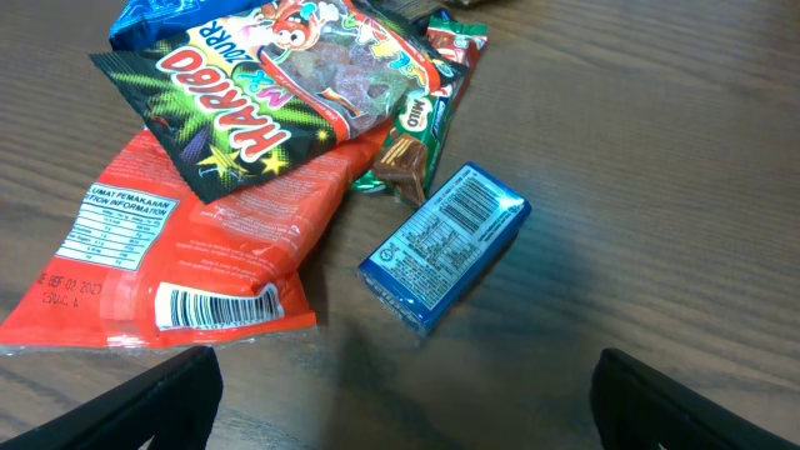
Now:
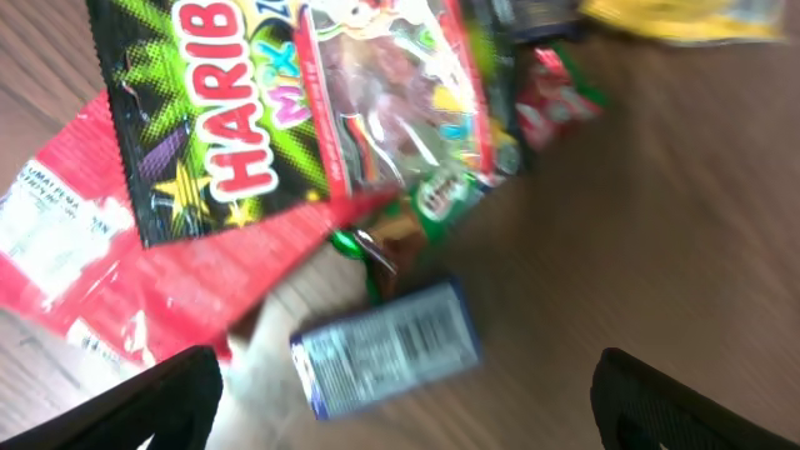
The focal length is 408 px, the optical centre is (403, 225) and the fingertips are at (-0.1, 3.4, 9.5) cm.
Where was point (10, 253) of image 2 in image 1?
[87, 257]
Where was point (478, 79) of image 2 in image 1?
[394, 32]
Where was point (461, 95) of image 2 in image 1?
[389, 43]
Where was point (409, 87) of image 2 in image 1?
[352, 55]
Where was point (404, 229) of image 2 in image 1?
[403, 146]
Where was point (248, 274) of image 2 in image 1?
[296, 204]
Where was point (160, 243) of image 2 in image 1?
[216, 198]
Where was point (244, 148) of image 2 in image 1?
[256, 127]
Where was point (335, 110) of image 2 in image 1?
[310, 91]
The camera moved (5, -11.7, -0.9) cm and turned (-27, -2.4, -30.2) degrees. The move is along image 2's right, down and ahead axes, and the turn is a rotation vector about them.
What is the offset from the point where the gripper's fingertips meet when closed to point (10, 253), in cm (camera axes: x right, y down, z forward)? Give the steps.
Same point in image 1: (87, 257)
Lens distortion: small
With the camera's turn undone = (87, 257) rotated by (27, 2.4, 30.2) degrees = (143, -126)
Parallax in y = -126 - 253 = -379 px
Pixels from centre = -126 - 225 = -351 px
Depth = (focal length * move down - pixels from centre * move ahead) / parallax = (408 * (-11.7) - (-351) * (-0.9)) / (-379) = (-4773.6 - 315.9) / (-379) = -5089.5 / (-379) = 13.4 cm
Right of the camera ≈ -13.1 cm
Down from the camera ≈ 0.9 cm
Offset = (right, down, depth) - fingertips = (-13.1, 0.9, 13.4) - (-0.1, 3.4, 9.5) = (-13.0, -2.5, 3.9) cm
If I closed now, would that point be between the fingertips? no
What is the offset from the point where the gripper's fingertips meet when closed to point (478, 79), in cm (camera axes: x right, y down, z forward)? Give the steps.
Same point in image 1: (394, 32)
Lens distortion: small
With the camera's turn undone = (394, 32) rotated by (27, 2.4, 30.2) degrees = (620, -250)
Parallax in y = -250 - 79 = -329 px
Pixels from centre = -250 - 225 = -475 px
Depth = (focal length * move down - pixels from centre * move ahead) / parallax = (408 * (-11.7) - (-475) * (-0.9)) / (-329) = (-4773.6 - 427.5) / (-329) = -5201.1 / (-329) = 15.8 cm
Right of the camera = (x - centre x) * depth / focal length = (478 - 403) * 15.8 / 408 = 2.9 cm
Down from the camera = (y - centre y) * depth / focal length = (79 - 225) * 15.8 / 408 = -5.7 cm
Offset = (right, down, depth) - fingertips = (2.9, -5.7, 15.8) - (-0.1, 3.4, 9.5) = (3.0, -9.1, 6.3) cm
If I closed now, would that point be between the fingertips? no
